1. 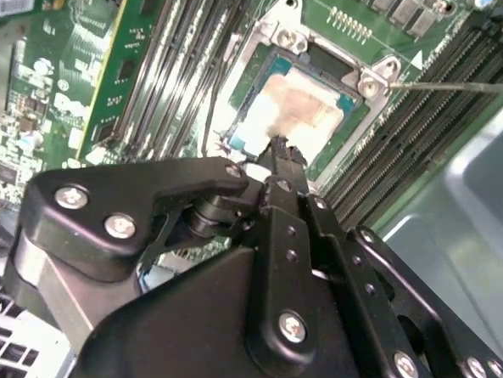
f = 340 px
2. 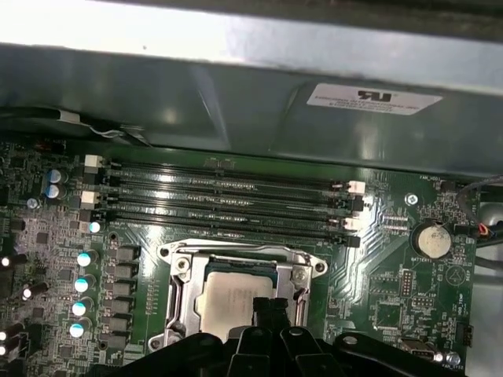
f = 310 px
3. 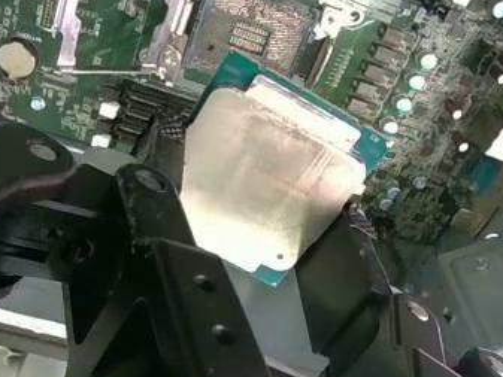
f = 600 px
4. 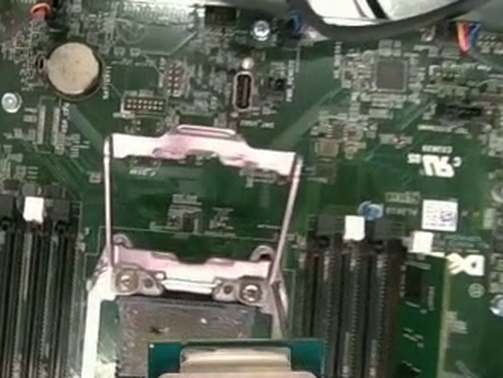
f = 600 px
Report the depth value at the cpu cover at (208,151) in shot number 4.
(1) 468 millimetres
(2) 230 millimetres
(2) 230 millimetres
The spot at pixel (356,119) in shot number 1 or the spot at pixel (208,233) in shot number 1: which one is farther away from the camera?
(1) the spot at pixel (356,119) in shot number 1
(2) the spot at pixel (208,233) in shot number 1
(1) the spot at pixel (356,119) in shot number 1
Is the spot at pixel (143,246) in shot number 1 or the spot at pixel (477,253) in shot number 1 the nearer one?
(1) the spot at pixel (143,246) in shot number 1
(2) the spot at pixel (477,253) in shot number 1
(1) the spot at pixel (143,246) in shot number 1
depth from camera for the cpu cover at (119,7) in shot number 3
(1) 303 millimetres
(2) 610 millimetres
(1) 303 millimetres
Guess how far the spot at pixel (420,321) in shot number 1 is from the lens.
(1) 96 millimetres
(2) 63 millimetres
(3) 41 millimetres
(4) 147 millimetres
(1) 96 millimetres
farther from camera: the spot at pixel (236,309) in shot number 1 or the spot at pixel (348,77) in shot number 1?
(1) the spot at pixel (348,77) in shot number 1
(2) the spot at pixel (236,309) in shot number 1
(1) the spot at pixel (348,77) in shot number 1
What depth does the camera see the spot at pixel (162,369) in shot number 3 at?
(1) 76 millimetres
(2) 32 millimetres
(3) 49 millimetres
(1) 76 millimetres
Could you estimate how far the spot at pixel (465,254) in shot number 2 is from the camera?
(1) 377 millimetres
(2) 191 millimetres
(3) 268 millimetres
(2) 191 millimetres
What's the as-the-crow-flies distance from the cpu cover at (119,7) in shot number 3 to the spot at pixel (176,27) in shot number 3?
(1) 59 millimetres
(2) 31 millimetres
(2) 31 millimetres
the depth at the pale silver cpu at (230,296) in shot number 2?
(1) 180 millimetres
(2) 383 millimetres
(1) 180 millimetres
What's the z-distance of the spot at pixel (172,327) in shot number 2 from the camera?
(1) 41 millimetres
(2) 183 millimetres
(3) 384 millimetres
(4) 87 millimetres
(2) 183 millimetres
